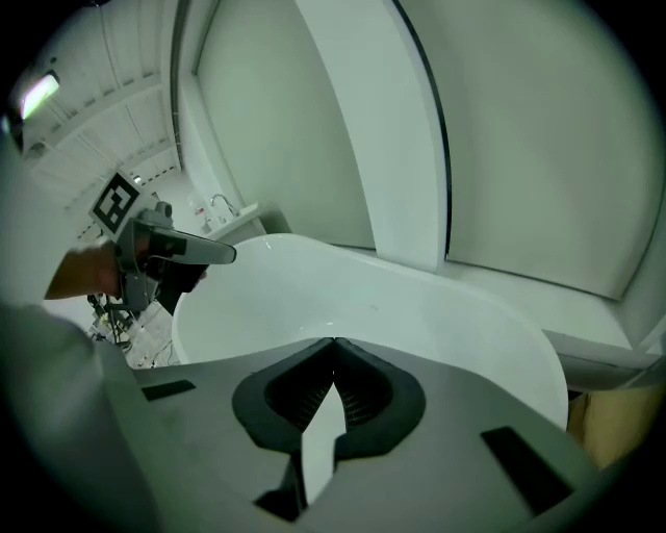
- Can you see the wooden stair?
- no
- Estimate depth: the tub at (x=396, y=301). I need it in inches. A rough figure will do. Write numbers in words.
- twenty inches
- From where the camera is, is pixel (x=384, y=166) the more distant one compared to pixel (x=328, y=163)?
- no
